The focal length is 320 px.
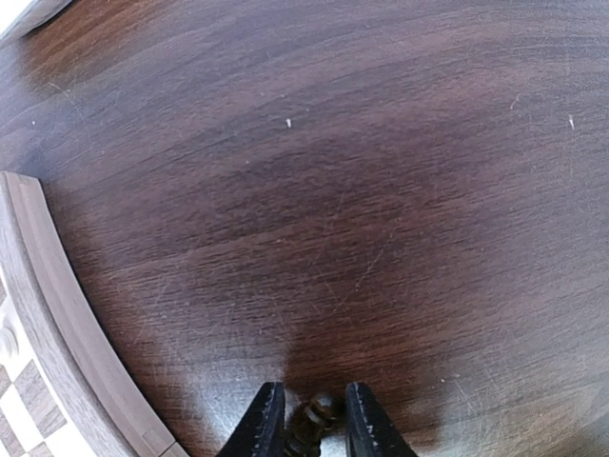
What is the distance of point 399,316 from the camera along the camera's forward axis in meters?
0.096

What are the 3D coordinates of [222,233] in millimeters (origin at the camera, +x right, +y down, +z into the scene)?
(-29, 3, 106)

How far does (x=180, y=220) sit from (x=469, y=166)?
10.0 centimetres

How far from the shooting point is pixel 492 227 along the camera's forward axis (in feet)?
0.306

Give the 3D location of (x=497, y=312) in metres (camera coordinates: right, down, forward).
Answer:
(0.062, 0.028, 0.091)

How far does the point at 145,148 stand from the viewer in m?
0.113

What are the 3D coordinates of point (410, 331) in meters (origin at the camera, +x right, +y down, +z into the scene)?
(0.032, 0.033, 0.095)

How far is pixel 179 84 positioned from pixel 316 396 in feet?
0.413

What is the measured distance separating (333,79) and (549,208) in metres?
0.088

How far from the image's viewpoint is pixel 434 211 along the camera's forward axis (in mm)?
96

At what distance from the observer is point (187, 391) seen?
10.4cm

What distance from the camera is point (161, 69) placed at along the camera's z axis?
0.115 m

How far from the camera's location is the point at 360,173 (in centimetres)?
10.0

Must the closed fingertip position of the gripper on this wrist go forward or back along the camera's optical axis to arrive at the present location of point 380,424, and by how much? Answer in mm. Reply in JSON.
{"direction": "back", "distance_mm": 26}

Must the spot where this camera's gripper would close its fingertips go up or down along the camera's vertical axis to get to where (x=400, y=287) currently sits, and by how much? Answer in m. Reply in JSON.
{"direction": "up", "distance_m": 0.036}

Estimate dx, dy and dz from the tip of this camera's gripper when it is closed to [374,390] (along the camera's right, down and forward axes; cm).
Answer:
(2.0, 0.0, 0.3)

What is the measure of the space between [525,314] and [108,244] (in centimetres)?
15.7

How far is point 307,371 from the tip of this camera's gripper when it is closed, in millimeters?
10

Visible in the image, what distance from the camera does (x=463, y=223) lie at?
95mm

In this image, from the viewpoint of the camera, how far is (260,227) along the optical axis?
0.341 ft

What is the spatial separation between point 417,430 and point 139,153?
14.5cm

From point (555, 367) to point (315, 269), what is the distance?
96 millimetres
